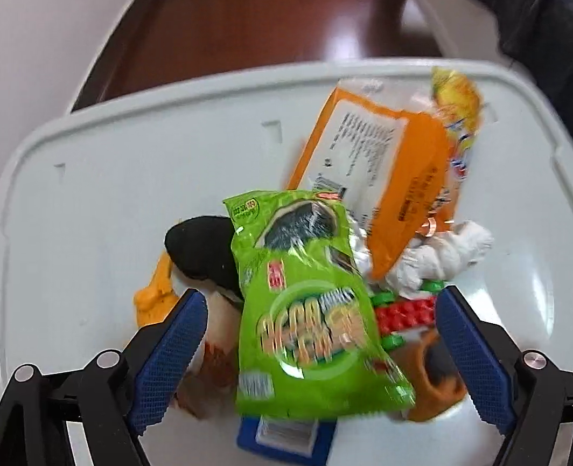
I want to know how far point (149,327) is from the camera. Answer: 9.2 cm.
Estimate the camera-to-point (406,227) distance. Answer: 19.0 cm.
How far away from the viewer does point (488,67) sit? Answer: About 30.3 cm.
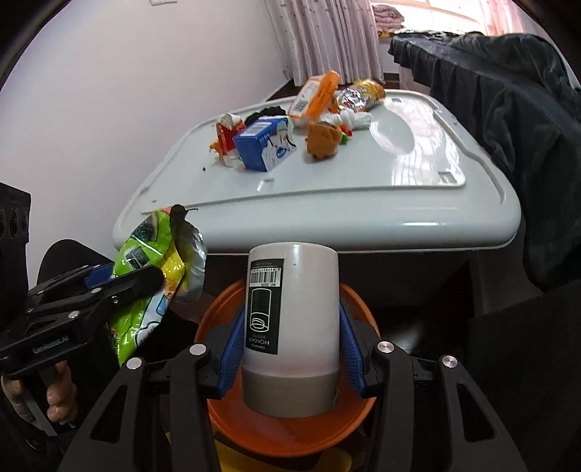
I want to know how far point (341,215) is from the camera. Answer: 21.2 cm.
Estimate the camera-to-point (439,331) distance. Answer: 39.1 cm.
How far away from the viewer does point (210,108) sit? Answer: About 85.1 cm.
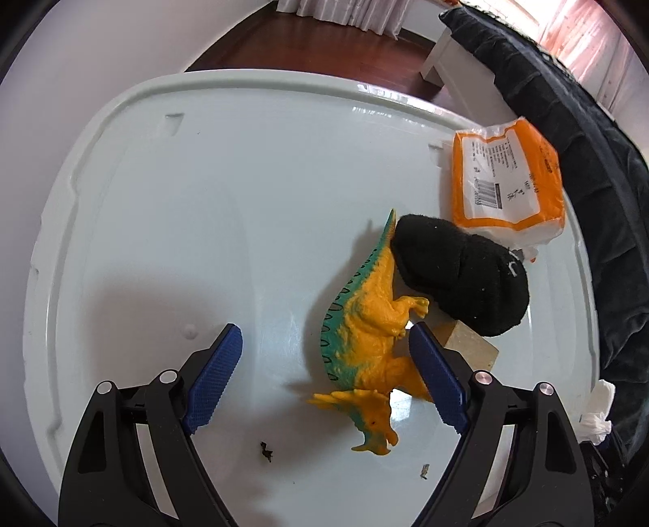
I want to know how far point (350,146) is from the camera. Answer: 17.0 cm.
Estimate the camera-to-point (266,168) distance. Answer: 14.8 cm.
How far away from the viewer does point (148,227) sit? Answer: About 11.9 cm.
